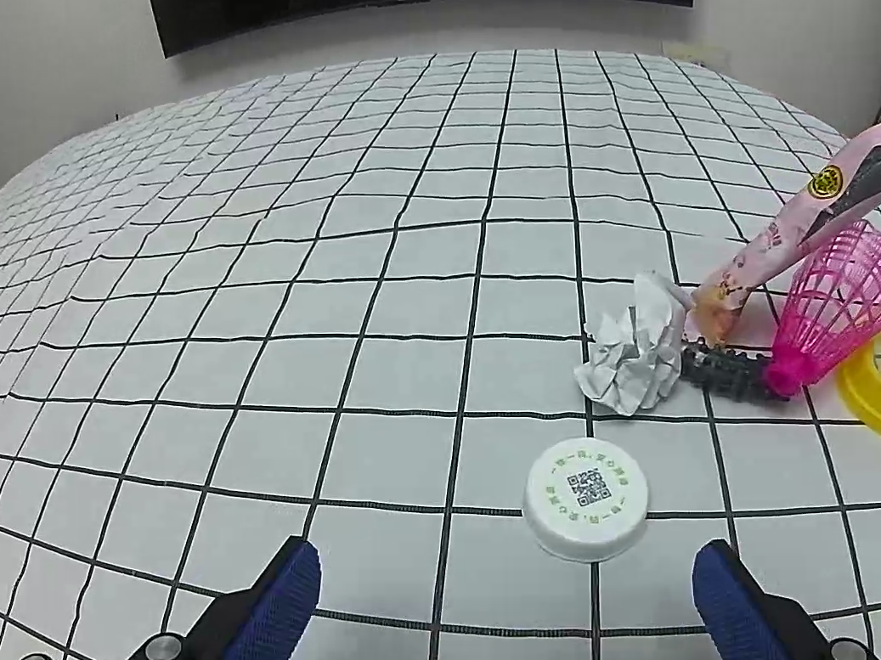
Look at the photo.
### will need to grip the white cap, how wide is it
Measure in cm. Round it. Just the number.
4

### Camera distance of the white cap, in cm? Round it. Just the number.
15

